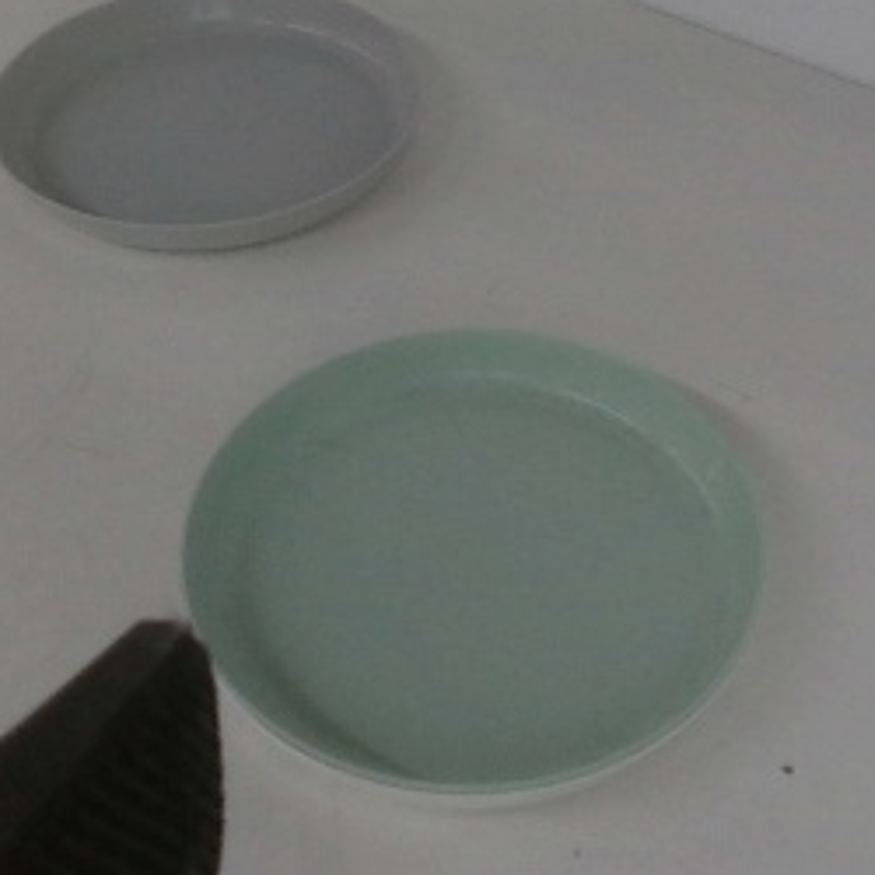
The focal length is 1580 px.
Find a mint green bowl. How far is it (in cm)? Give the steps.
Pixel: (477, 537)
Edges: (187, 567), (757, 567)
Span in pixels = 757 - 187 = 570 px
Physical span: about 18.3 cm
Depth = focal length * physical span / span in pixels = 1580 * 18.3 / 570 = 50.7 cm
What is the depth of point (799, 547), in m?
0.531
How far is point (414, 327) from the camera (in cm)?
61.1
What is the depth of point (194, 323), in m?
0.612
